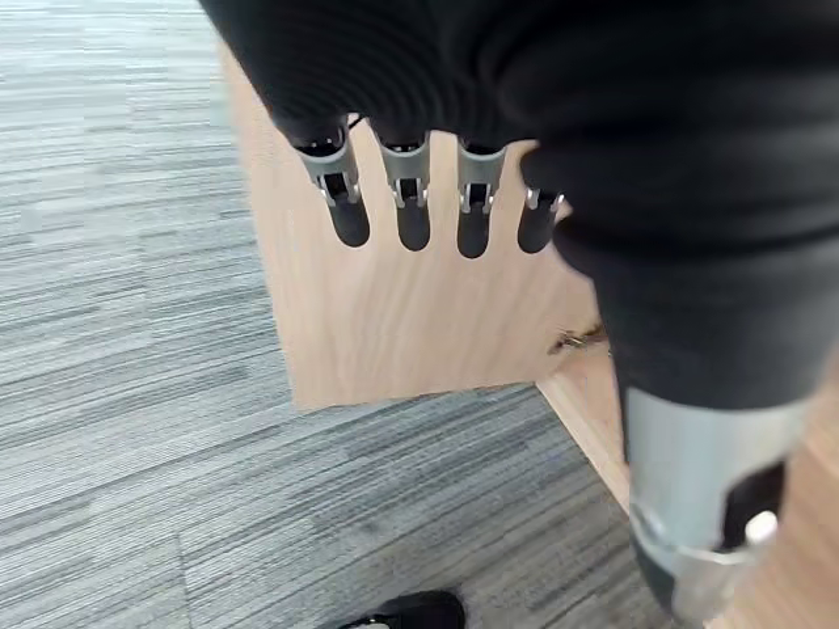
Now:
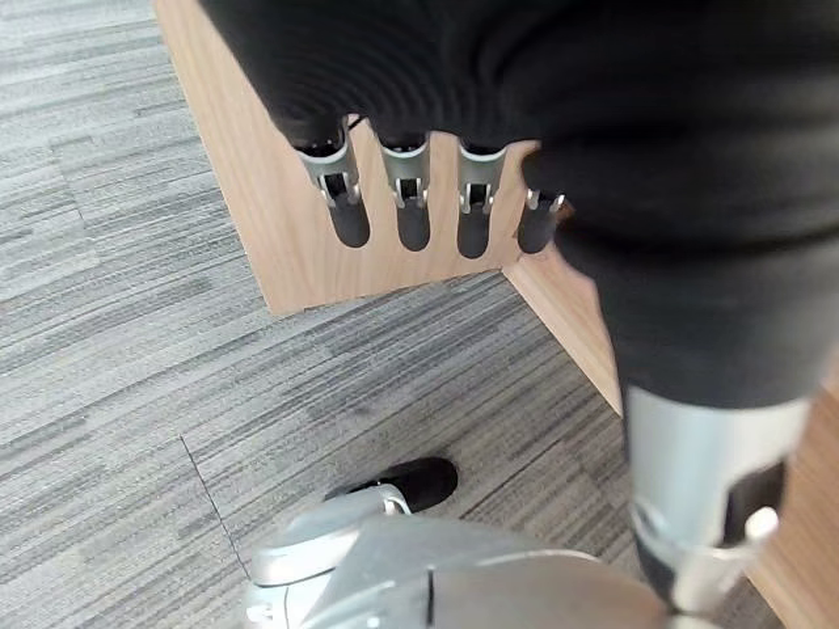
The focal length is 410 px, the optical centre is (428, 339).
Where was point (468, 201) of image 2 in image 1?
on the gripper
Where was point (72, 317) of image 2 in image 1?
[111, 393]
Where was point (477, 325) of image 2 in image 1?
[507, 443]
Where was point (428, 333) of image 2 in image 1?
[452, 443]
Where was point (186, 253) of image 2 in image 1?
[232, 341]
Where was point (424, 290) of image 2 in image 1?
[453, 396]
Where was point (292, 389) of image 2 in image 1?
[301, 493]
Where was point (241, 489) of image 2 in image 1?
[224, 607]
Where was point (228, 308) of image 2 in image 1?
[256, 399]
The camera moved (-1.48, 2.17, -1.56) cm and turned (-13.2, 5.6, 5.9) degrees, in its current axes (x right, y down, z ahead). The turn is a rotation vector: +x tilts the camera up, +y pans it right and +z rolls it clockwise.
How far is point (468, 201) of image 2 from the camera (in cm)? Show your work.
Same point in image 1: it moves with the camera, so can't triangulate
Depth by eye ~ 17.8 cm
